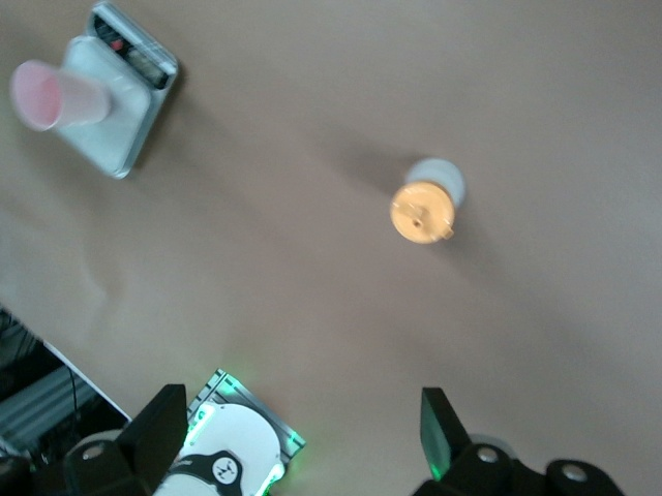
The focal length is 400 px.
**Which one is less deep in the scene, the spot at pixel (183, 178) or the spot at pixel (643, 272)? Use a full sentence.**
Of the spot at pixel (183, 178) and the spot at pixel (643, 272), nearest the camera position is the spot at pixel (643, 272).

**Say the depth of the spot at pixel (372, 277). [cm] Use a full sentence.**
The range from the camera to the spot at pixel (372, 277) is 55 cm.

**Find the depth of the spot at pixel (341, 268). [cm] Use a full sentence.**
Relative to the camera, the spot at pixel (341, 268) sits at a depth of 56 cm.

